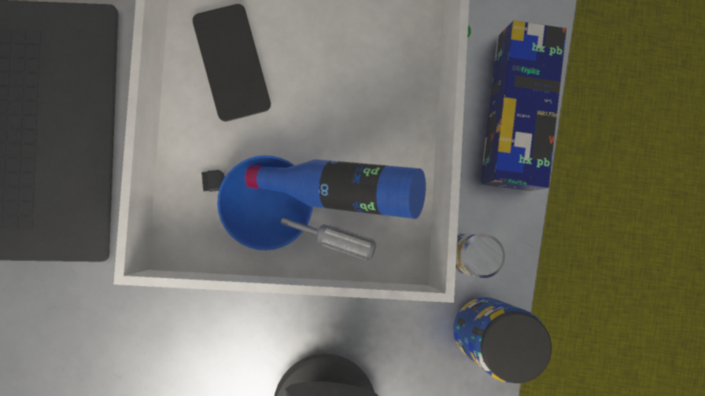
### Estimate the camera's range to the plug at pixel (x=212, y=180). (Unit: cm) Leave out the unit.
88.7

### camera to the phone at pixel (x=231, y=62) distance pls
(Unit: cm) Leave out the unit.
89.5

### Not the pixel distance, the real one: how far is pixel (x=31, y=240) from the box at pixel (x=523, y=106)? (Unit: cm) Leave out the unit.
66.8

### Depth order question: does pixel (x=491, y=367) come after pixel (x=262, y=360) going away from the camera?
no

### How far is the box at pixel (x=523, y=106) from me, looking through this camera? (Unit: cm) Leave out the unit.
85.6

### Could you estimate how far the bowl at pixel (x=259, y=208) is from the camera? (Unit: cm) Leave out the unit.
89.3

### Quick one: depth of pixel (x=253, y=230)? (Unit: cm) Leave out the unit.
88.5

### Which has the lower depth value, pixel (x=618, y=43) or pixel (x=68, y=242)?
pixel (x=68, y=242)

